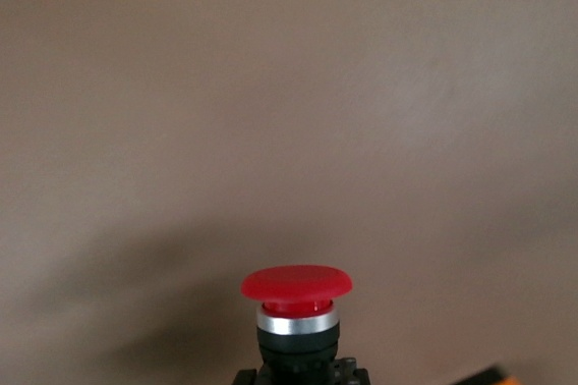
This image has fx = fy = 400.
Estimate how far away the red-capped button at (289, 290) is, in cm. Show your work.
Physical size: about 3.6 cm
Edge pixels: (241, 290), (349, 290)
Size in the image = 349 - 241 = 108 px
Depth = focal length * physical size / size in the image = 400 * 3.6 / 108 = 13.3 cm
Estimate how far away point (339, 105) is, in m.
0.372
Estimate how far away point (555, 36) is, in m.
0.364
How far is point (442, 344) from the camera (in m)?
0.418
